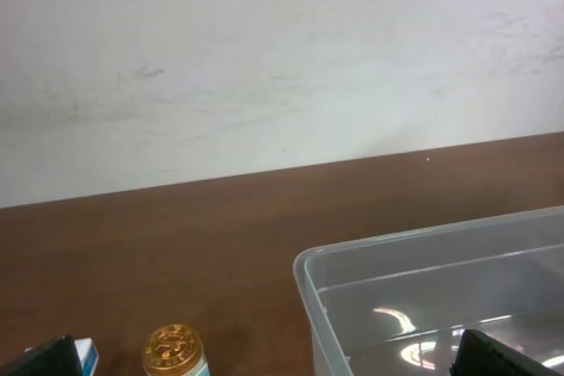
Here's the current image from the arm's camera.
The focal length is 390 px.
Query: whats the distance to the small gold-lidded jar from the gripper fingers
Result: Close to 17.3 cm.
